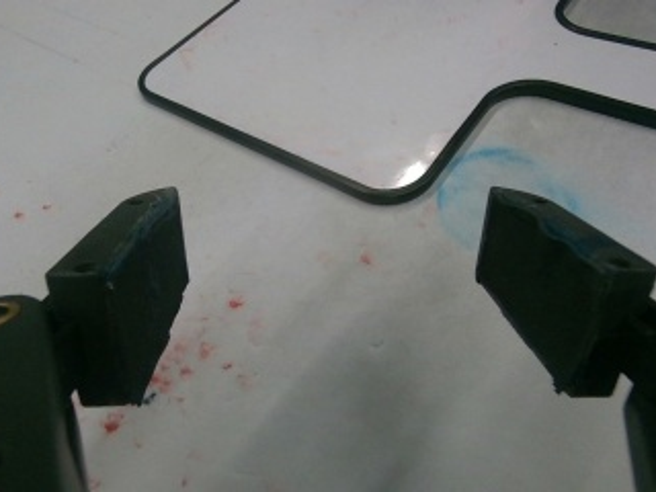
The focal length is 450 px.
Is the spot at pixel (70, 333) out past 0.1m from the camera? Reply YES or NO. NO.
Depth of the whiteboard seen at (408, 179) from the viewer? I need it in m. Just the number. 0.164
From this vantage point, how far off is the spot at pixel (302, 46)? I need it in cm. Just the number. 21.8
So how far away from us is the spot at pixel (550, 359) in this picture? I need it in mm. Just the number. 85
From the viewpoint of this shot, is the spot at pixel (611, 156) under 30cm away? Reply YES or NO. YES.
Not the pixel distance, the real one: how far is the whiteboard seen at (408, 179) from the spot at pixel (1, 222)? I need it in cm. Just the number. 16.9
